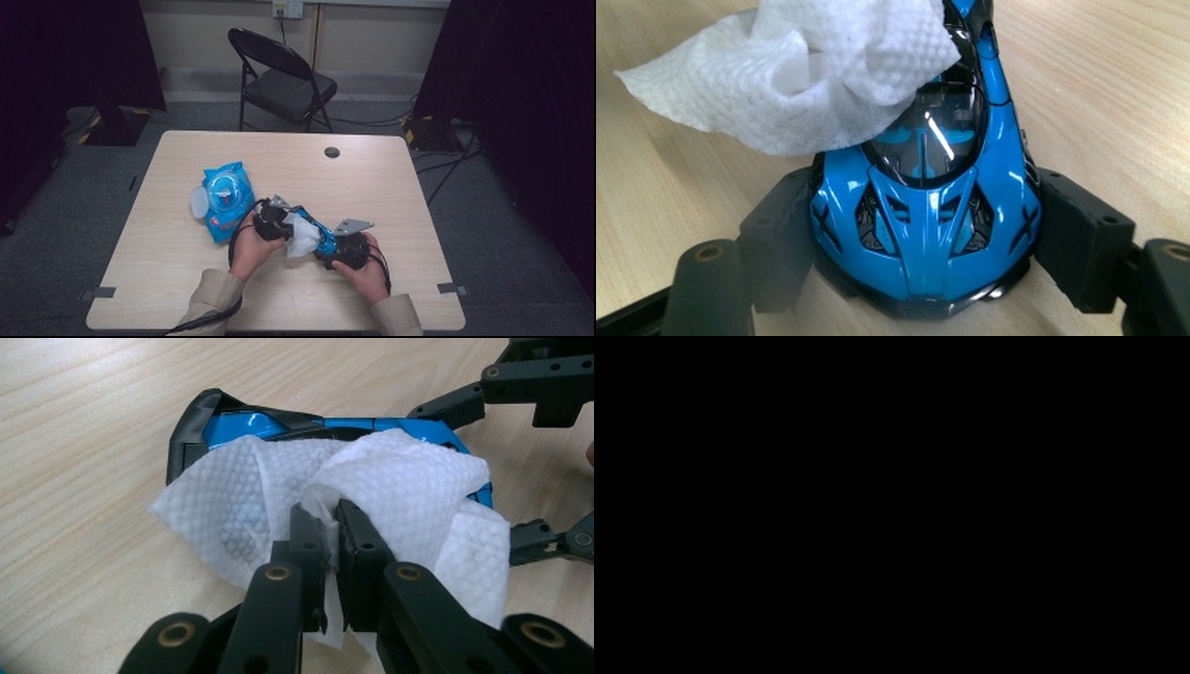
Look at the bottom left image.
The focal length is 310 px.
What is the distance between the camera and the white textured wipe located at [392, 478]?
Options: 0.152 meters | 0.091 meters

0.091 meters

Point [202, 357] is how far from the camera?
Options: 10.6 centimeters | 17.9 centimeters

17.9 centimeters

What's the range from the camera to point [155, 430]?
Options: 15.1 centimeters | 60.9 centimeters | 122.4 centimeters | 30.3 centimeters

15.1 centimeters

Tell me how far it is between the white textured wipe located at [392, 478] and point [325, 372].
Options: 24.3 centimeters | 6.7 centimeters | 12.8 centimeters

12.8 centimeters

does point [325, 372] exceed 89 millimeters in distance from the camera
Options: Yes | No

Yes

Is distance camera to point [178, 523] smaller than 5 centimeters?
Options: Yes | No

No

